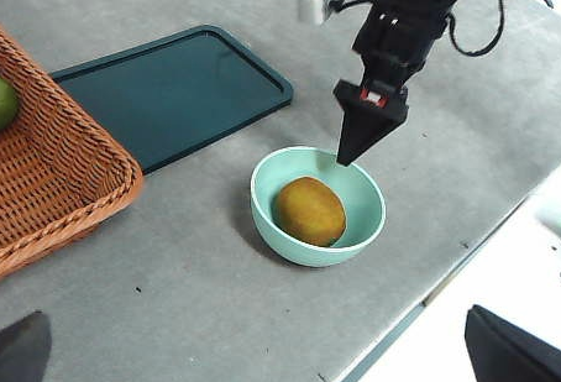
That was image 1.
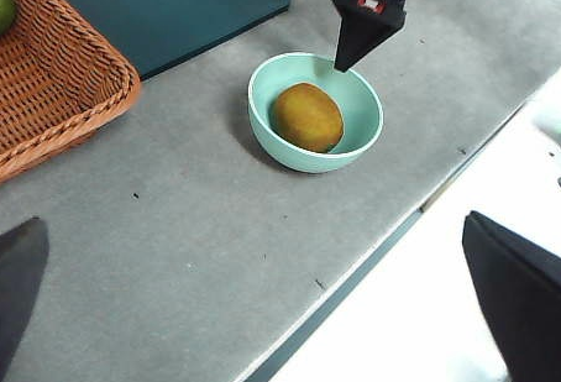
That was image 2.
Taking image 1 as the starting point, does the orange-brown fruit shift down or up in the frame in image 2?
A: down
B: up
B
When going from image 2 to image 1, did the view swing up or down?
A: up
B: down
A
